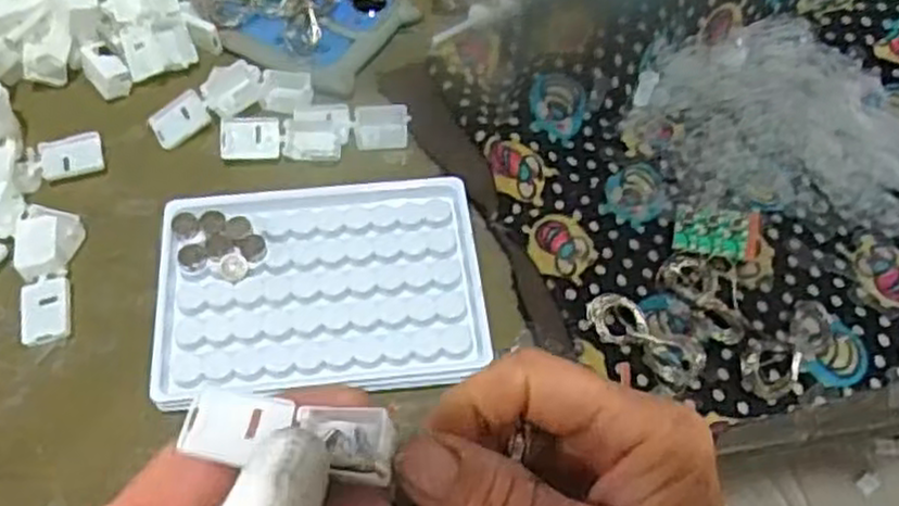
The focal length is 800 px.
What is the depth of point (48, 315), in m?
0.331
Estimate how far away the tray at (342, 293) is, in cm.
33.6
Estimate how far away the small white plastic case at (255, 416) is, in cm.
21.3
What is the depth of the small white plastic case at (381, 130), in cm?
39.3
